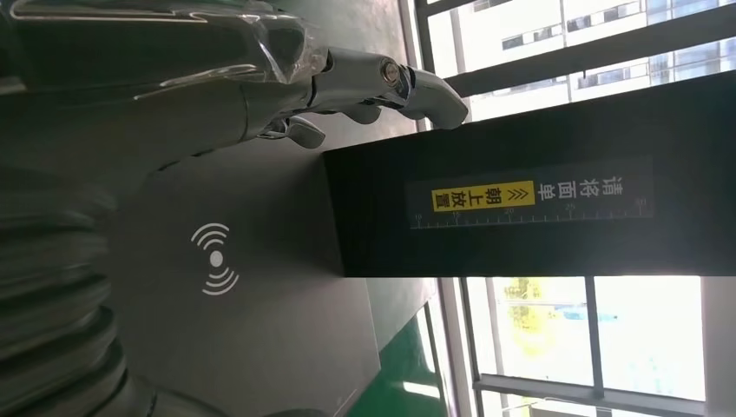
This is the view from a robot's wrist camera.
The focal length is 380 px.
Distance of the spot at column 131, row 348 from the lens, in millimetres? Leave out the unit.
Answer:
219
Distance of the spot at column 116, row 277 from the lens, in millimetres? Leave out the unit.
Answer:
213
